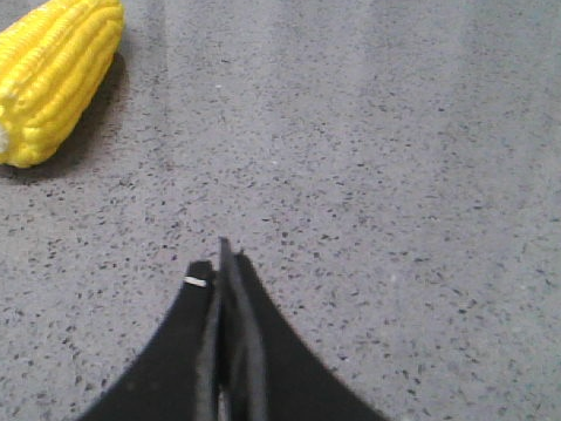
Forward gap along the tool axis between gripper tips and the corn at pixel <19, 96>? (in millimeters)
Approx. 122 millimeters.
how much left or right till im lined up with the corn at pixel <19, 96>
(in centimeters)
Close to 8.0 centimeters to the left.
